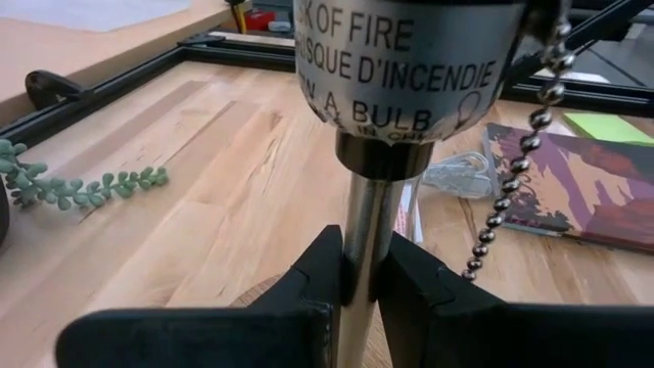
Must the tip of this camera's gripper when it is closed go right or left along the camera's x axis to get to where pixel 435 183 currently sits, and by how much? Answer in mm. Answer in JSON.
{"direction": "right", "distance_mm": 88}

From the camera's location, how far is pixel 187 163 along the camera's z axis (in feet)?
1.024

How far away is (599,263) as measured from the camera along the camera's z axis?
0.244 meters

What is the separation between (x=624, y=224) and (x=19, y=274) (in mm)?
436

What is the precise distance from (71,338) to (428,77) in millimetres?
61

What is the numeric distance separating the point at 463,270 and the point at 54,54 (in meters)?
0.542

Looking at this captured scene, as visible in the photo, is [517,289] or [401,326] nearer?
[401,326]

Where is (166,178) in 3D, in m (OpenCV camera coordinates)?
(-0.143, -0.006, 0.287)

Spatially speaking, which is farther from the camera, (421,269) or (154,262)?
(154,262)

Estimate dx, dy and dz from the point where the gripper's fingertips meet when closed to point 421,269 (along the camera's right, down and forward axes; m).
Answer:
(0.011, 0.000, -0.035)

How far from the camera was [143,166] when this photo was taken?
304 mm

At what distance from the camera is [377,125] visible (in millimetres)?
63

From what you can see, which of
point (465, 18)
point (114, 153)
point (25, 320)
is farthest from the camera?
point (114, 153)

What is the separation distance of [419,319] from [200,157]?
0.299 m

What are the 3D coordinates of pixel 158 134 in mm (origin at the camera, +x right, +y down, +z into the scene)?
(-180, -54, 347)

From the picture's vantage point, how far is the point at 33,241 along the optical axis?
227 millimetres

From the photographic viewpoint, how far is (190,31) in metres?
0.593

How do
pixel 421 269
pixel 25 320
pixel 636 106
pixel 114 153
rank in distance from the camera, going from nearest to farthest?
pixel 421 269 → pixel 25 320 → pixel 114 153 → pixel 636 106

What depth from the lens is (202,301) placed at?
0.205m

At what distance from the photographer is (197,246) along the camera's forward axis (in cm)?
23.8

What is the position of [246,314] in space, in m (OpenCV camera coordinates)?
(-0.009, 0.014, 0.035)

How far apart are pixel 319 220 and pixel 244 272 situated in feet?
0.241

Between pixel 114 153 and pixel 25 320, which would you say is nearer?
pixel 25 320

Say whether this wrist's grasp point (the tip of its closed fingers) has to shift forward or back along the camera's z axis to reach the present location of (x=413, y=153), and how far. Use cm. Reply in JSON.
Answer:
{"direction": "back", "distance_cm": 4.0}

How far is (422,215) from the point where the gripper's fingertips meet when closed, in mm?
177

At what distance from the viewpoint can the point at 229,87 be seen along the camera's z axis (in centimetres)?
45.6

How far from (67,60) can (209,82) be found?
17.2 cm
